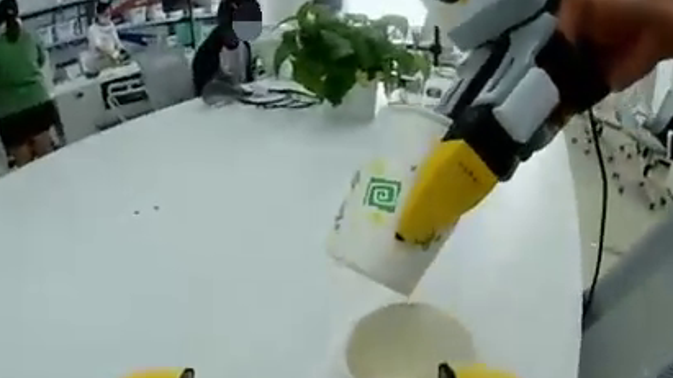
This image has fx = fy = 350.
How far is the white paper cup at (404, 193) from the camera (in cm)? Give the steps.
True span ≈ 8.5 cm
Endpoints: (370, 279), (437, 115)
Apparent span = √((437 - 370)² + (279 - 115)²) = 177 px
Depth = focal length × true span / apparent span = 350 × 8.5 / 177 = 16.8 cm
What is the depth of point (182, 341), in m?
0.301
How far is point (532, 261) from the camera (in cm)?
38.4
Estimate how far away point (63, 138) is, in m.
2.093
